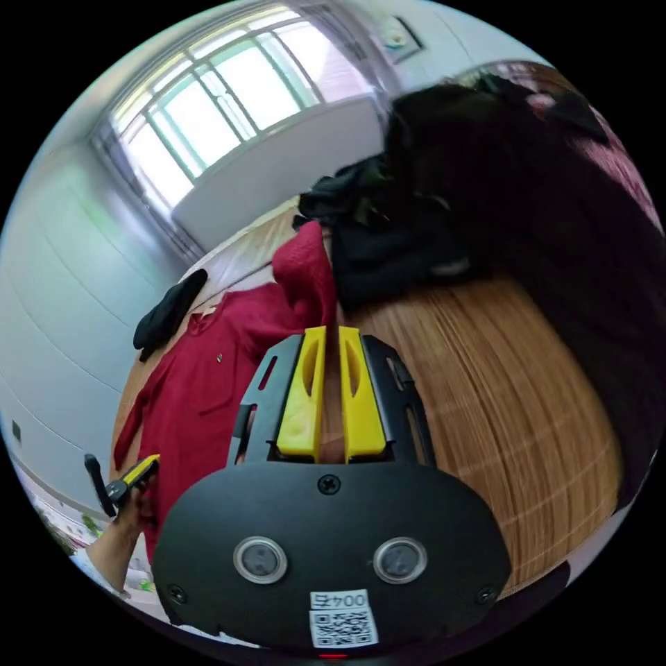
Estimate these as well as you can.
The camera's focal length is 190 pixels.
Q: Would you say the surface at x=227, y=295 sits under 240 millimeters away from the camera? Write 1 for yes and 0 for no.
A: 0
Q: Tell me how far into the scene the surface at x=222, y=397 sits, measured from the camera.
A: about 310 millimeters
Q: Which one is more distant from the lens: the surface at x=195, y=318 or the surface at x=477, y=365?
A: the surface at x=195, y=318
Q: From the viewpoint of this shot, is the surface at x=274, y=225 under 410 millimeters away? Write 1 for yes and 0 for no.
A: 0
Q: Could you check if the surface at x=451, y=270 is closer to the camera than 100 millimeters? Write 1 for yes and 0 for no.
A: 0
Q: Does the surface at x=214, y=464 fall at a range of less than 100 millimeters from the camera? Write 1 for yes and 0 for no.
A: 0
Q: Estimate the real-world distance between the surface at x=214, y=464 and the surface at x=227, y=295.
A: about 462 millimeters
